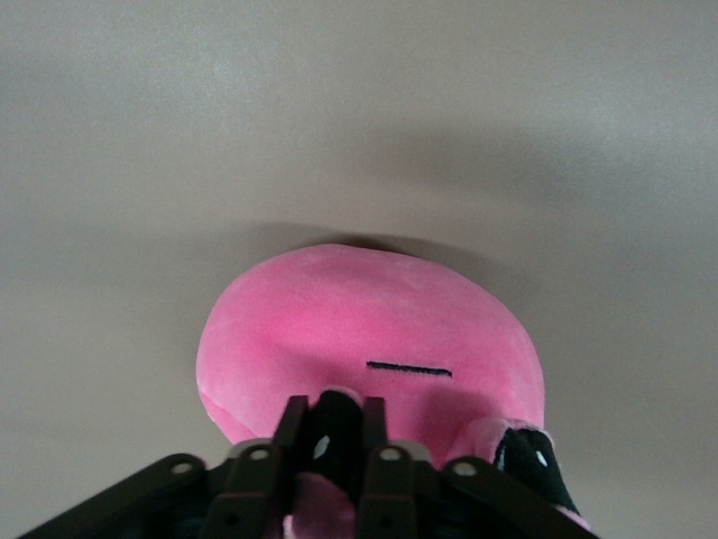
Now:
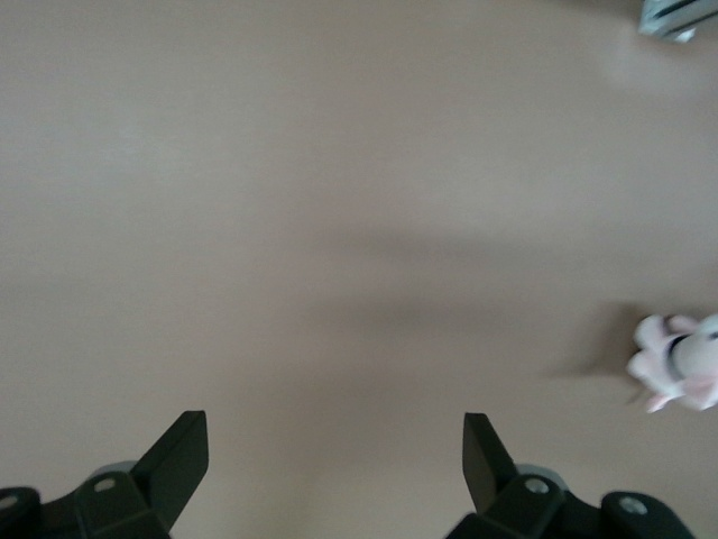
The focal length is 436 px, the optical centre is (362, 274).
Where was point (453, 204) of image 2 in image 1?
[688, 157]
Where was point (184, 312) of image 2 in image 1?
[144, 326]
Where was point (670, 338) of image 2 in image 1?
out of view
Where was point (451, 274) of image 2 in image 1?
[647, 298]
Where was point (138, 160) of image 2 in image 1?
[30, 29]
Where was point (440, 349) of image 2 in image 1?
[594, 424]
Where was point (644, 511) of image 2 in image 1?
on the gripper
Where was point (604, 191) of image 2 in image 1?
out of view
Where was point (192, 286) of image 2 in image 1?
[155, 285]
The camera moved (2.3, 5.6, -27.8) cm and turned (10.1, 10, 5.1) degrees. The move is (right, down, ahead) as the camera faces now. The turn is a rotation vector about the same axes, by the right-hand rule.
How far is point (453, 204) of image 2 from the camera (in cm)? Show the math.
In image 1: (688, 157)
Lens distortion: small
Without the rotation = (688, 157) rotated by (-10.1, -10, -5.1) degrees = (567, 223)
Disparity in x = 567 - 453 = 114 px
Pixels from centre = 567 - 362 = 205 px
Depth = (focal length * move right - pixels from centre * move ahead) / disparity = (436 * 2.3 - 205 * (-27.8)) / 114 = (1002.8 - (-5699)) / 114 = 6701.8 / 114 = 58.8 cm
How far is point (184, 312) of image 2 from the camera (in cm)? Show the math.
In image 1: (144, 326)
Lens distortion: small
Without the rotation = (144, 326) rotated by (-10.1, -10, -5.1) degrees = (36, 444)
Disparity in x = 36 - 184 = -148 px
Pixels from centre = 36 - 362 = -326 px
Depth = (focal length * move right - pixels from centre * move ahead) / disparity = (436 * 2.3 - (-326) * (-27.8)) / (-148) = (1002.8 - 9062.8) / (-148) = -8060 / (-148) = 54.5 cm
